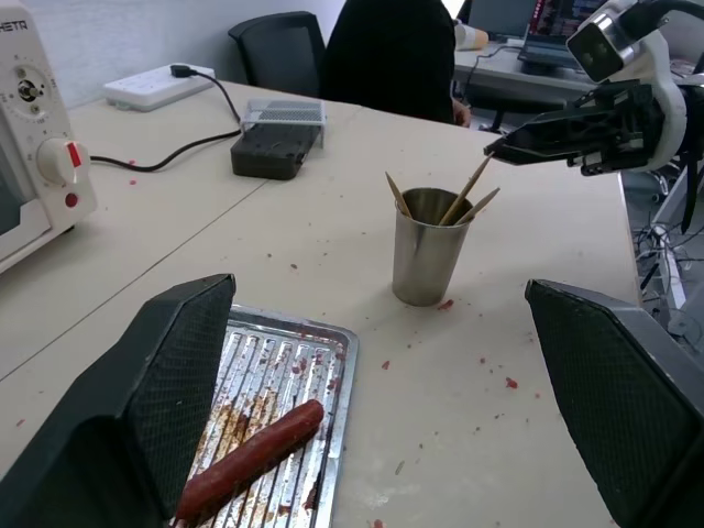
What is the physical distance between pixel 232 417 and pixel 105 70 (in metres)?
0.673

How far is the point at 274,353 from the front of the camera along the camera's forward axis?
1.002 ft

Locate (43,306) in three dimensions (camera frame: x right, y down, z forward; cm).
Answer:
(-24.2, 3.1, 33.5)

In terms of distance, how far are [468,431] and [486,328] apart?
0.100 m

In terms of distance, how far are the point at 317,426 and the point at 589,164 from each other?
281 mm

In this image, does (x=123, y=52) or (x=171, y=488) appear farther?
(x=123, y=52)

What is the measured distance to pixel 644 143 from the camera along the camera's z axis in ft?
1.023

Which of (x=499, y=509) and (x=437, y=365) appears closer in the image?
(x=499, y=509)

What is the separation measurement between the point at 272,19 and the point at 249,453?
1.058 metres

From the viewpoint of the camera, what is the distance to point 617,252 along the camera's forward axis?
17.37 inches

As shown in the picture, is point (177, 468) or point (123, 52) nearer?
point (177, 468)

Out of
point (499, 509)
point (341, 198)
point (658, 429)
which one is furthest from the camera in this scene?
point (341, 198)

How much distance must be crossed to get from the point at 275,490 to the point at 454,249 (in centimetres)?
20.8

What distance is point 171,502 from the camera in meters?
0.068

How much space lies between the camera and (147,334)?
0.068m

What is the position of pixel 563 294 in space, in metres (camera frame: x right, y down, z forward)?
(0.042, 0.006, 0.087)

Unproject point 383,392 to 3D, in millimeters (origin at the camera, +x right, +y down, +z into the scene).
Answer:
(20, 83, 286)

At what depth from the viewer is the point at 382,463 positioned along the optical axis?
0.246 m

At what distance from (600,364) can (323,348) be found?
9.80 inches

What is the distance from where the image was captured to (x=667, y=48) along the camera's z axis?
0.314 metres

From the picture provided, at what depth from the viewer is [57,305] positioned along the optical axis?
0.338 meters

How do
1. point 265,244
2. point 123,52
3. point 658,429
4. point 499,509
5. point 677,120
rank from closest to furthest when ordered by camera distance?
1. point 658,429
2. point 499,509
3. point 677,120
4. point 265,244
5. point 123,52

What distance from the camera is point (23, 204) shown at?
0.329 m
